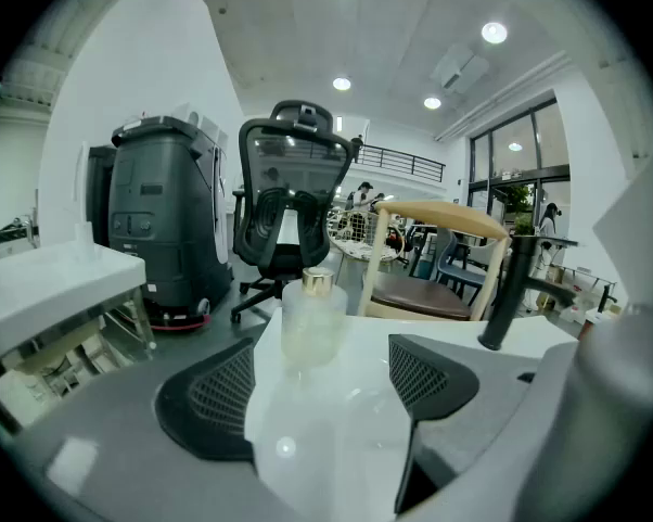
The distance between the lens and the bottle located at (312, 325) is 5.8 inches.
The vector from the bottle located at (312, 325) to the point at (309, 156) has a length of 29.0 inches.
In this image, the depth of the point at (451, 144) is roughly 172.6 inches.
